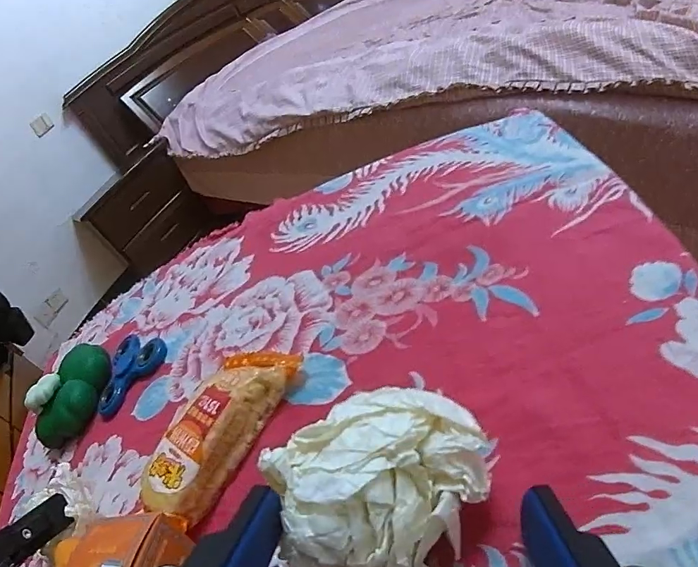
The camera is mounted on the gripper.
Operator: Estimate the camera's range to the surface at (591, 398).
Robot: ~0.128 m
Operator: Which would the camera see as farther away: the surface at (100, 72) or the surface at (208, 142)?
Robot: The surface at (100, 72)
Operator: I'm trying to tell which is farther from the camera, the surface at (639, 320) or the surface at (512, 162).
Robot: The surface at (512, 162)
